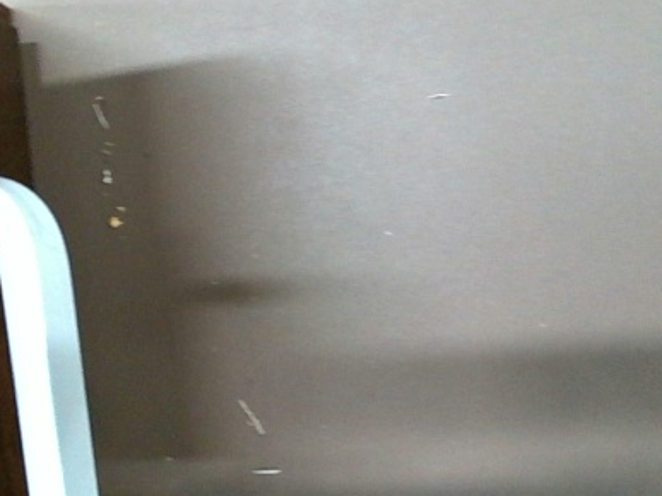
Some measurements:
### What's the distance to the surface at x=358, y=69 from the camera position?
Roughly 25.8 centimeters from the viewpoint.

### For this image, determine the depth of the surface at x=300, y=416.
It's roughly 26.9 centimeters from the lens.

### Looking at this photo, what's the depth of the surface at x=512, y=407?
25.6 centimeters, roughly.

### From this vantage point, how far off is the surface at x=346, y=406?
Its depth is about 26.6 centimeters.

